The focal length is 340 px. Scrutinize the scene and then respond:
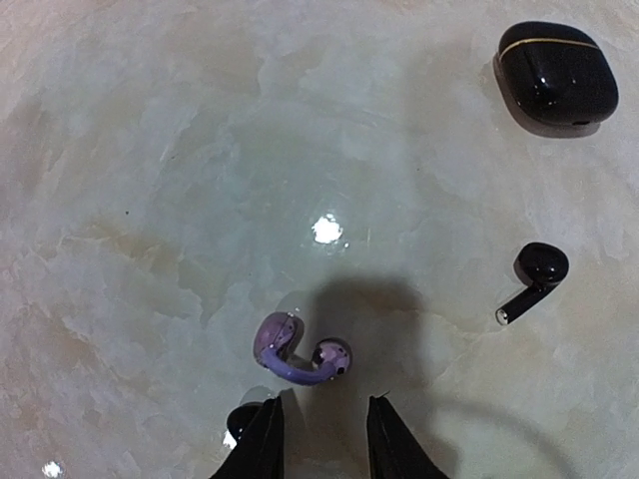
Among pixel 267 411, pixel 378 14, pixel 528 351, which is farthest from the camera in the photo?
pixel 378 14

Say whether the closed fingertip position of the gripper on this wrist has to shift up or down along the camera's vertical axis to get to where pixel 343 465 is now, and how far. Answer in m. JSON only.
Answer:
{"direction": "down", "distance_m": 0.027}

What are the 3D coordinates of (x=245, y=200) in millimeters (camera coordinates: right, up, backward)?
(-26, 13, -115)

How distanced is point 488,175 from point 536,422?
0.096 meters

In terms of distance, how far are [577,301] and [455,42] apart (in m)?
0.115

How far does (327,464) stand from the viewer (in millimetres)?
102

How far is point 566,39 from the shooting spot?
9.2cm

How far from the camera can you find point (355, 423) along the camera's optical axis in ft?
0.339

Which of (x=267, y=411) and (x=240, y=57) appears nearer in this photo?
(x=267, y=411)

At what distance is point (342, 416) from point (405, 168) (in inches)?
3.44

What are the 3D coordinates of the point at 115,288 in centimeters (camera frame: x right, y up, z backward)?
(-8.0, -2.0, -11.5)

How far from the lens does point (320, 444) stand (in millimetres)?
103

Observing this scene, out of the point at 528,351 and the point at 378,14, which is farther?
the point at 378,14

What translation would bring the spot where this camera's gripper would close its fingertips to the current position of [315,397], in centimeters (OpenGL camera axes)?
(-0.3, -0.1, -1.2)

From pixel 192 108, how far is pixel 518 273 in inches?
5.42

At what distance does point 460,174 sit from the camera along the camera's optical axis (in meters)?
0.112

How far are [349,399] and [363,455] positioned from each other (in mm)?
23

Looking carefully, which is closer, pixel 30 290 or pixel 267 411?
pixel 267 411

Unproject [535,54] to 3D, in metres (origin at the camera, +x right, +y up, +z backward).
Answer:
(0.078, 0.067, -0.095)

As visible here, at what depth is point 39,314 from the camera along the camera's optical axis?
0.116 meters

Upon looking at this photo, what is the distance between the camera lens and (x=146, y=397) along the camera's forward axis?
0.356 ft

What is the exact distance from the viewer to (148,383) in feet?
0.358

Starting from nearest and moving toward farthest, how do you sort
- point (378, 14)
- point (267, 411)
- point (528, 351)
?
point (267, 411)
point (528, 351)
point (378, 14)

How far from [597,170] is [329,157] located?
0.113 m

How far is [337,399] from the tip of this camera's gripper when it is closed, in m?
0.012

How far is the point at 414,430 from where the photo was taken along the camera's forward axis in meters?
0.102

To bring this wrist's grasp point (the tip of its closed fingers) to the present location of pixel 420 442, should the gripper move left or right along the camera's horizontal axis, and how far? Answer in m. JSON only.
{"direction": "right", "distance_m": 0.034}
